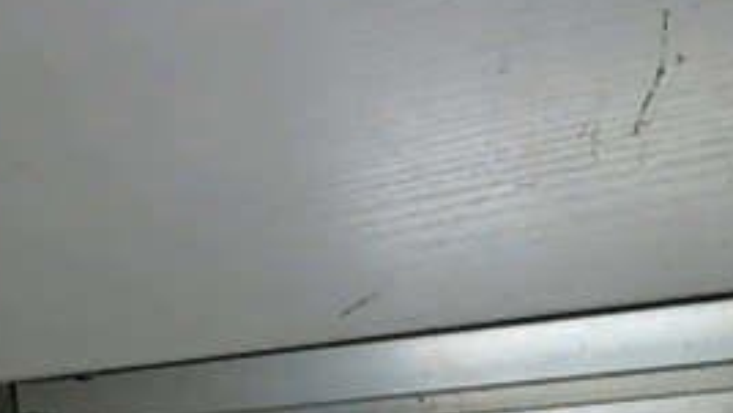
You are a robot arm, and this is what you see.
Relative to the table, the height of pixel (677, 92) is 0.0 centimetres.
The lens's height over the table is 34.3 centimetres.
